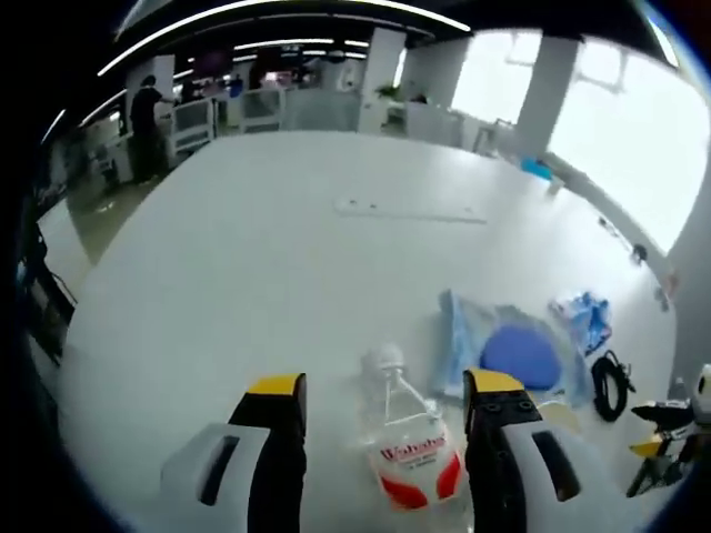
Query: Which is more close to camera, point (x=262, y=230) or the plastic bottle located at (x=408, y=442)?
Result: That would be the plastic bottle located at (x=408, y=442).
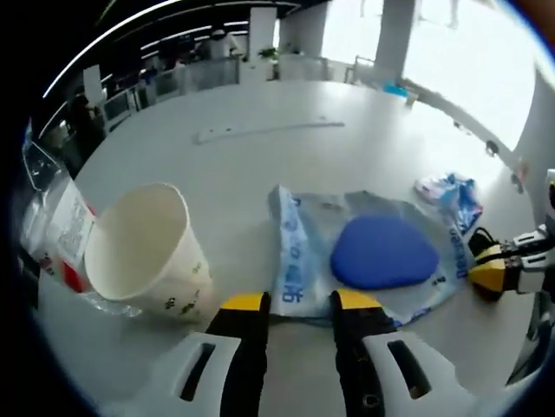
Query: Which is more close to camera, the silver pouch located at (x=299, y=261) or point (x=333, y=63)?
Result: That would be the silver pouch located at (x=299, y=261).
